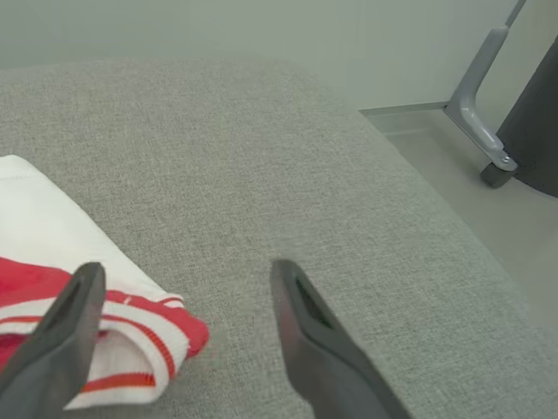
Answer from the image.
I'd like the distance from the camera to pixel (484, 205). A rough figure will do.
around 97 cm
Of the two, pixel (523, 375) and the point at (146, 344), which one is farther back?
pixel (523, 375)
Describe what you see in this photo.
Two dark gripper fingers reach in from the bottom over a flat grey surface with a fabric-like texture. A piece of red and white cloth with stripes lies at the left, partly behind one finger. In the upper right, beyond the surface, there is a grey leg with a caster wheel next to a dark rounded object.
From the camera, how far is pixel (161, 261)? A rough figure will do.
around 21 cm
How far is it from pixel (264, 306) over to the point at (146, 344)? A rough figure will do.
around 11 cm
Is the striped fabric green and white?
No, it's red and white.
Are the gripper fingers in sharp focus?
No, the gripper fingers at the bottom of the photo look blurry.
